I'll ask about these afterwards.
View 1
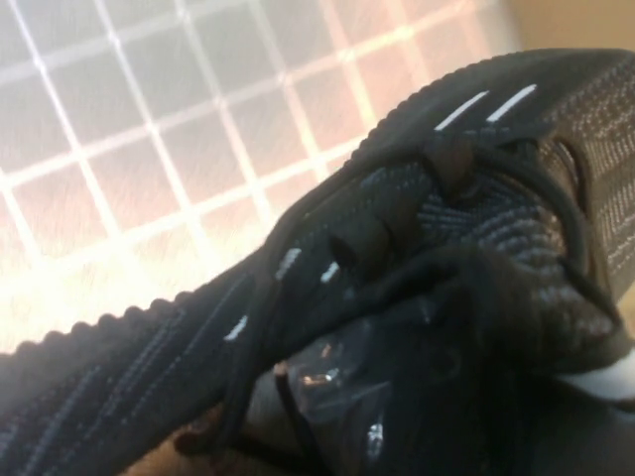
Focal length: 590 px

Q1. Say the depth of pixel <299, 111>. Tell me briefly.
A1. Roughly 33.9 cm.

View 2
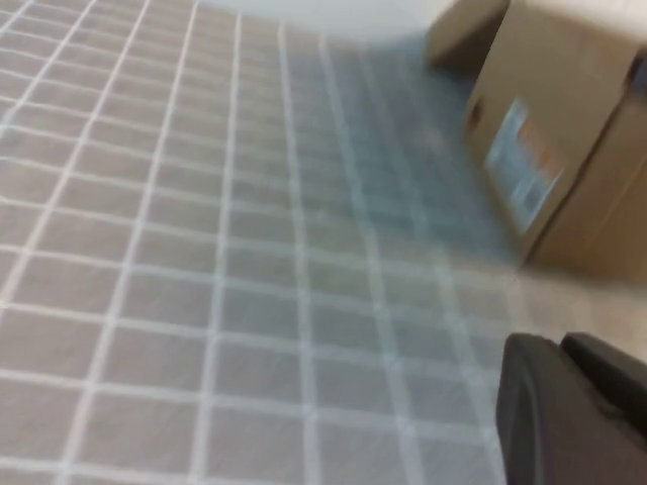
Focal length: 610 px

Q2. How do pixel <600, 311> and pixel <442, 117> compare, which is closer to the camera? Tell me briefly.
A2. Going with pixel <600, 311>.

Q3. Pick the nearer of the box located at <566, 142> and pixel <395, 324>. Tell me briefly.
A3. The closer one is pixel <395, 324>.

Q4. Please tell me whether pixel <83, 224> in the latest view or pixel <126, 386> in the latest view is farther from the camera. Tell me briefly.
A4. pixel <83, 224> in the latest view

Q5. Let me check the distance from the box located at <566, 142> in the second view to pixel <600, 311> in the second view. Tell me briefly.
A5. 11.8 cm or so.

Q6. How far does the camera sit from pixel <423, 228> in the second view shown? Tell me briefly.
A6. Close to 44.2 cm.

